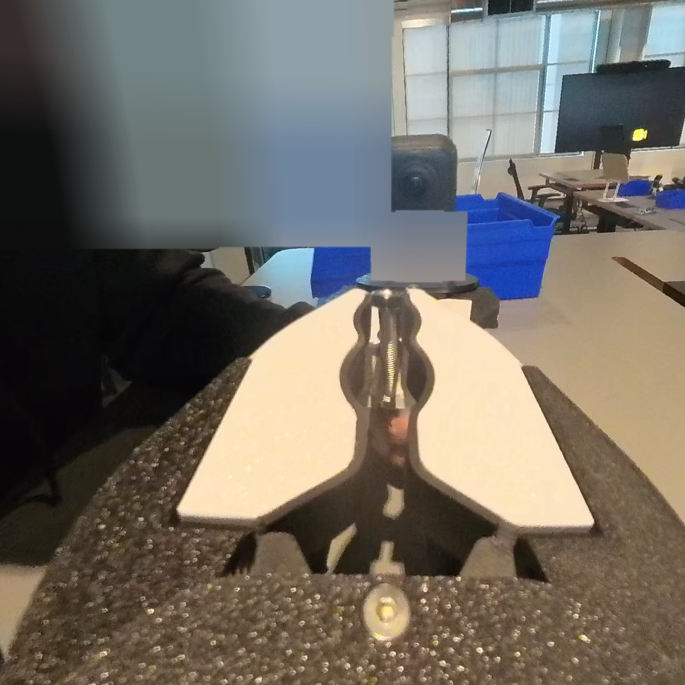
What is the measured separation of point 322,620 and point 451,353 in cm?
5.9

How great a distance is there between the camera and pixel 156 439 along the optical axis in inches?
3.10

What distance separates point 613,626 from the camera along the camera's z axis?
0.152 feet

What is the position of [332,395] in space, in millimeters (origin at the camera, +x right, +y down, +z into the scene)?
(-1, 10, 85)

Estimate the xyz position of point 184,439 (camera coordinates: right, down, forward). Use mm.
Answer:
(-27, 17, 78)

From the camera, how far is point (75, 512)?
11.35 inches

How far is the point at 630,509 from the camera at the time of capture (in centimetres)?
6.1

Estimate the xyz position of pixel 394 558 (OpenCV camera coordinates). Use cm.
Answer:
(2.9, 11.3, 22.4)

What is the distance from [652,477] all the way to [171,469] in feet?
0.932

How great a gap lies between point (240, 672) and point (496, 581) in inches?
1.20

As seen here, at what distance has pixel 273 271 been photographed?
71.6 cm

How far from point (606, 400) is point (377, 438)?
0.197 metres

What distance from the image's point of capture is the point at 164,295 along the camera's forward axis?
0.387m

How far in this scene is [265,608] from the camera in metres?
0.052

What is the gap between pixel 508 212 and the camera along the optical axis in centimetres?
59.2

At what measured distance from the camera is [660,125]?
4177 mm
